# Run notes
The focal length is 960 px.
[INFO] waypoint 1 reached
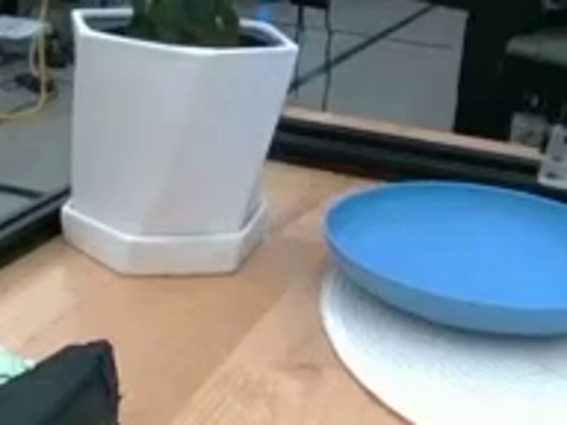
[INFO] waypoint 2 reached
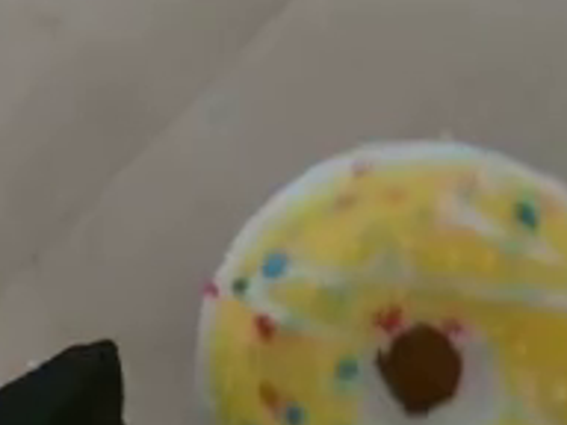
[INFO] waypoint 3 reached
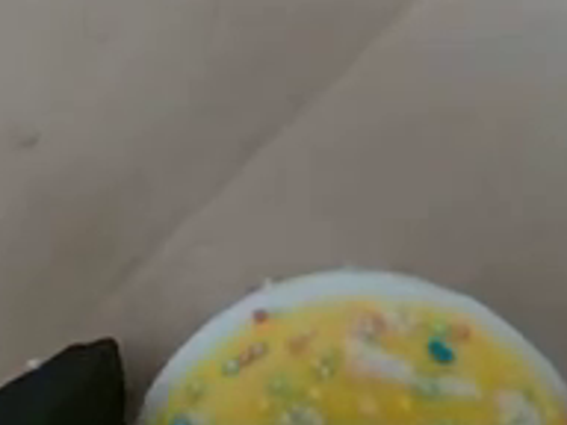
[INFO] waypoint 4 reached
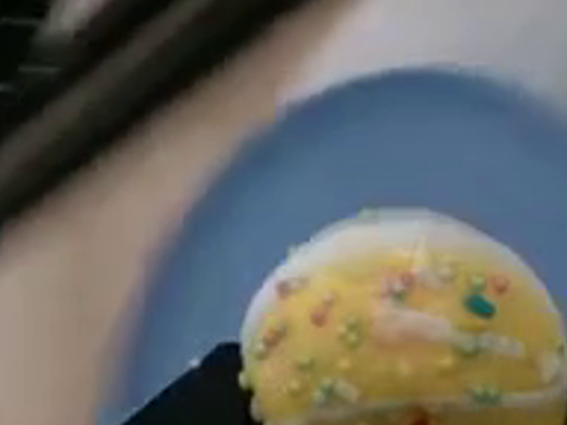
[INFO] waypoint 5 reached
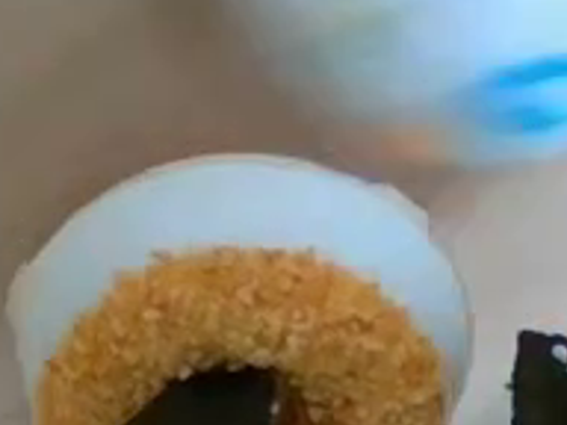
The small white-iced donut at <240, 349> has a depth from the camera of 0.089 m.
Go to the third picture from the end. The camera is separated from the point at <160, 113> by 0.103 m.
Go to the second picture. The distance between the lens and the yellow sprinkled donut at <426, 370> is 0.106 m.
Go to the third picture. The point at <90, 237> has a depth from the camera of 0.105 m.
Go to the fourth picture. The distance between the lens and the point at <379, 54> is 0.340 m.
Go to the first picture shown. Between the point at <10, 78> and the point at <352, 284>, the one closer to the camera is the point at <352, 284>.
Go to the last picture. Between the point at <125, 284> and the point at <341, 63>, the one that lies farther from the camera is the point at <341, 63>.
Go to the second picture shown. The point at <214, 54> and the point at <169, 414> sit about 0.046 m from each other.
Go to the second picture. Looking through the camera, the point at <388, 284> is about 0.105 m away.
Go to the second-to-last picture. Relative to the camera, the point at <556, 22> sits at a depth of 0.292 m.
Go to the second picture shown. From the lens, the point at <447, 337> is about 0.105 m away.
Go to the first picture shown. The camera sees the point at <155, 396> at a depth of 0.455 m.
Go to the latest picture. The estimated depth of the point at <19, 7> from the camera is 0.110 m.
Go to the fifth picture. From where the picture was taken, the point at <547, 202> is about 0.159 m away.
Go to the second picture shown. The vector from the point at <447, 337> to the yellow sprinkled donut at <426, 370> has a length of 0.004 m.
